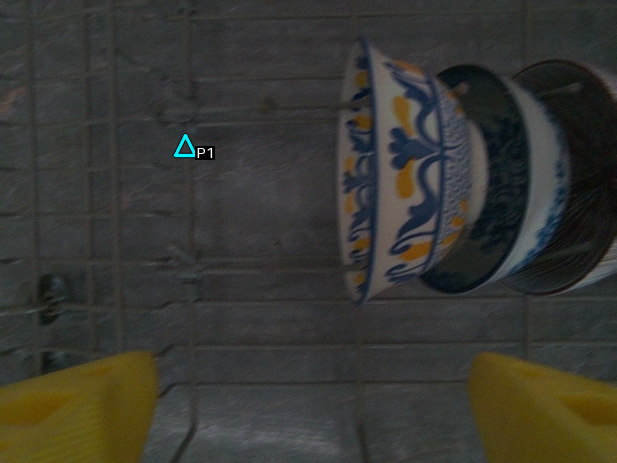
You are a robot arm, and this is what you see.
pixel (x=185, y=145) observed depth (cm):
27
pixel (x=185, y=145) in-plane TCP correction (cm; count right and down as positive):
(-9, -1)
